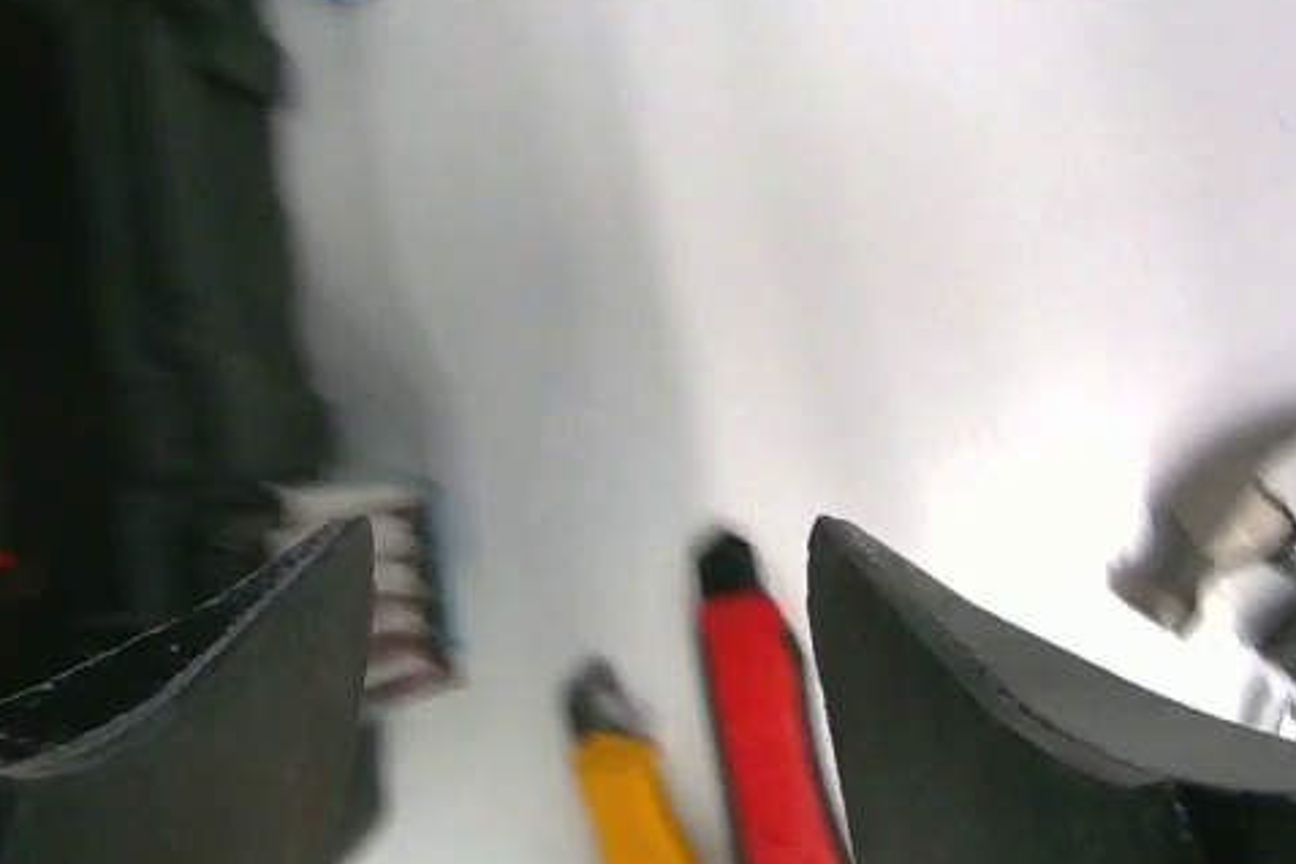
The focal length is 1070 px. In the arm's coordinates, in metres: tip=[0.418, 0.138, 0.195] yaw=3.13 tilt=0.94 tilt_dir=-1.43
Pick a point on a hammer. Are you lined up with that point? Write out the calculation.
Hammer: at (1221, 523)
Spot straight below the gripper: (722, 498)
Offset right in the image ≈ 0.141 m
Offset up in the image ≈ -0.006 m
Image right, in the arm's axes = (cos(yaw), sin(yaw)) = (cos(3.13), sin(3.13)) = (-1.000, 0.012)
Image up, in the arm's axes = (-sin(yaw), cos(yaw)) = (-0.012, -1.000)
Move = offset right · image right + offset up · image up = 0.141 · (-1.000, 0.012) + (-0.006) · (-0.012, -1.000) = (-0.141, 0.008) m
Goal = tip + move = (0.418, 0.138) + (-0.141, 0.008) = (0.277, 0.146) m
Length of the move = √((-0.141)² + 0.008²) = 0.141 m
Lined up (within 0.02 m)? 0.141 ≥ 0.02, so no
